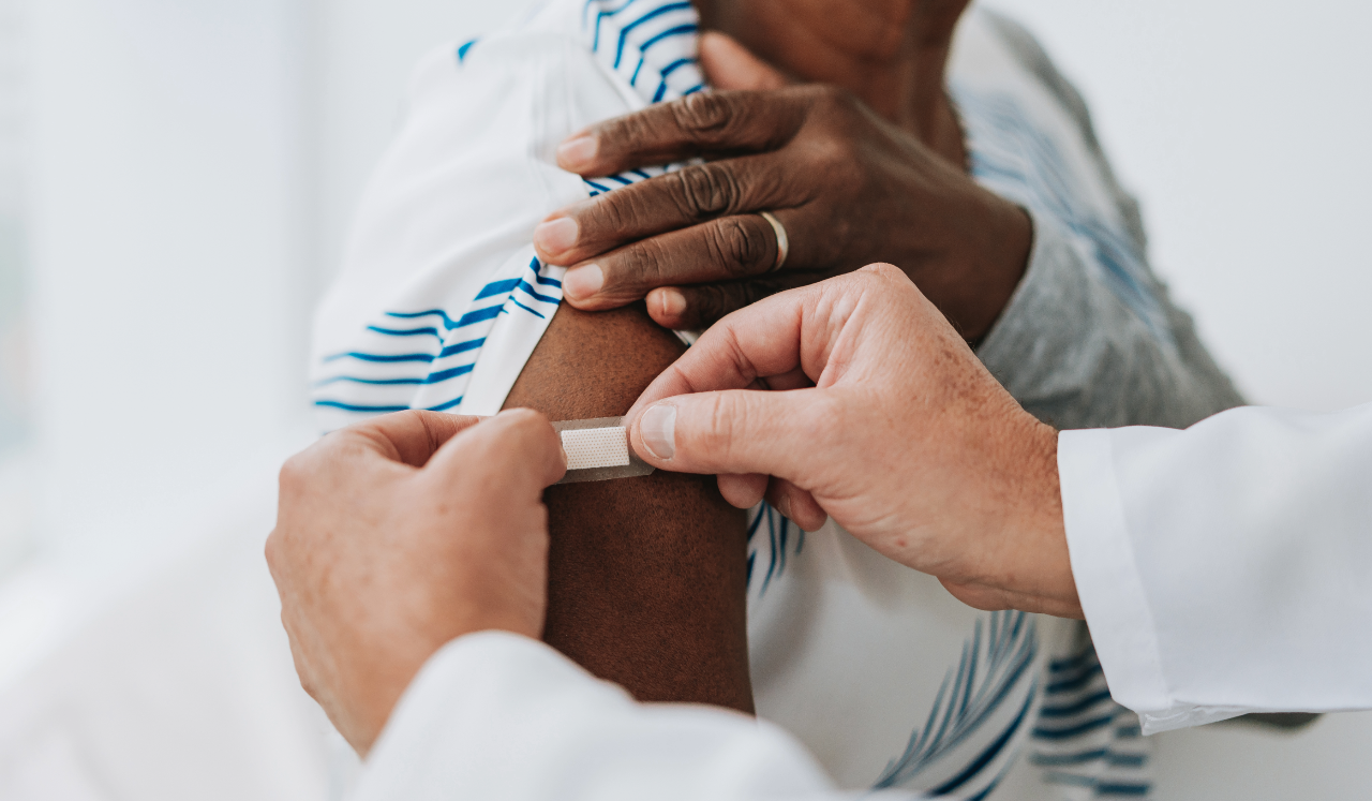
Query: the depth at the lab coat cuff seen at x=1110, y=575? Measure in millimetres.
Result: Around 411 millimetres
